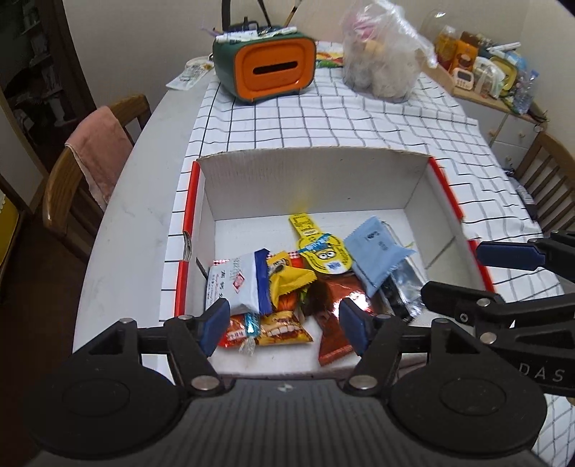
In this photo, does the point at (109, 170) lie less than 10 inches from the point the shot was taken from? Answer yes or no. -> No
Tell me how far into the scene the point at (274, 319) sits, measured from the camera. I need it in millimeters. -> 252 millimeters
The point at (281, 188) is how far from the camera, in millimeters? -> 323 millimeters
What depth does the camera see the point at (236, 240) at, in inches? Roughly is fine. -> 13 inches
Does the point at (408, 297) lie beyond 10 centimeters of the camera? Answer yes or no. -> Yes
